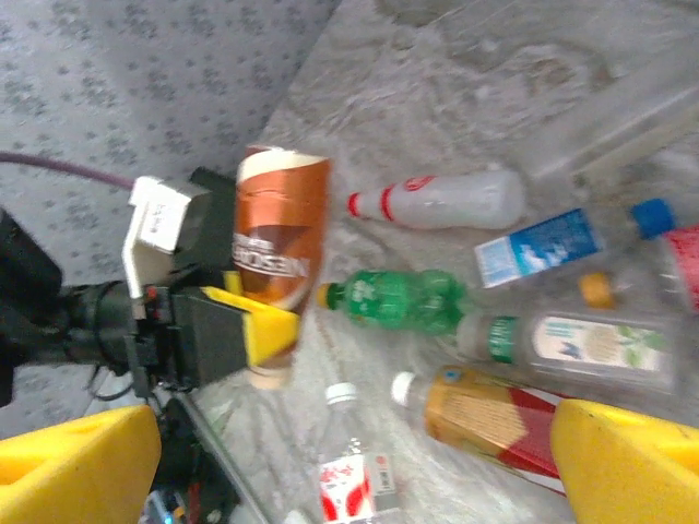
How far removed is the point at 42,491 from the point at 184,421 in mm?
586

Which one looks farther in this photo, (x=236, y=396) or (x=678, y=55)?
(x=236, y=396)

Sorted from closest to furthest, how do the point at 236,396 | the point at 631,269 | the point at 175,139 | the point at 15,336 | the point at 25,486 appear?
the point at 25,486 → the point at 15,336 → the point at 631,269 → the point at 236,396 → the point at 175,139

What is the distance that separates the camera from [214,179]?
642mm

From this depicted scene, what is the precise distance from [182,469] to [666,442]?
0.576 meters

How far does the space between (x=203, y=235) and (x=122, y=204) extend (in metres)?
0.172

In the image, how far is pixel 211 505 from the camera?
0.511m

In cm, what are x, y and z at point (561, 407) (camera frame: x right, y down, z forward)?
(4.5, 3.1, 9.1)

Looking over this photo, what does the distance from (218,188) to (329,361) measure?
312 millimetres

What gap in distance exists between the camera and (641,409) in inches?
12.45

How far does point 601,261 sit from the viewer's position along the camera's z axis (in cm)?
32.8

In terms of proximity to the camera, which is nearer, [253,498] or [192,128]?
[253,498]

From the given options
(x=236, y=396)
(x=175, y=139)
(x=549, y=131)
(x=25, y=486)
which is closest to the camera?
(x=25, y=486)

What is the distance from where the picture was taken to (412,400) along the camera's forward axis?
37.4cm

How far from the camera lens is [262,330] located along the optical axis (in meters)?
0.268

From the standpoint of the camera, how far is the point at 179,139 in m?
0.692

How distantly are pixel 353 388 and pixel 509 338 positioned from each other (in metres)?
0.163

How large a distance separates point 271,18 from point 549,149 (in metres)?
0.554

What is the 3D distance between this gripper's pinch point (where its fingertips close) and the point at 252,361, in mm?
188

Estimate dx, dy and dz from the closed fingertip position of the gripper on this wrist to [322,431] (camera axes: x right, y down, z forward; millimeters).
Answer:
(-32, 150, 373)

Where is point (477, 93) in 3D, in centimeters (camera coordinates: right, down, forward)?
(15.0, -20.0, 50.0)

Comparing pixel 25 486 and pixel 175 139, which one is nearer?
pixel 25 486

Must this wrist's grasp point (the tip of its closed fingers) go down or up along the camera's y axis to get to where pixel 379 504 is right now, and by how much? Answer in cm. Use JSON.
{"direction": "down", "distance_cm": 16.9}

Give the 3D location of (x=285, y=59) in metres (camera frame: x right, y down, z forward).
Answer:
(-0.116, -0.362, 0.756)

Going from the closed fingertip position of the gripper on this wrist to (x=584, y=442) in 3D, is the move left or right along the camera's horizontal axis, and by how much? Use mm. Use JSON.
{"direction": "right", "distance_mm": 44}

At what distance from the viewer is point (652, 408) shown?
31.3 cm

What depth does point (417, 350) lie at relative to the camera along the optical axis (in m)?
0.436
